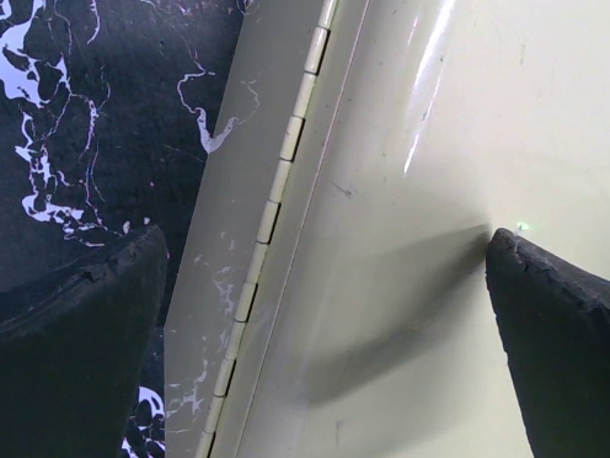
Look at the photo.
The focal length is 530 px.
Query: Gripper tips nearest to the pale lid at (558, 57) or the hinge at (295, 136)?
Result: hinge
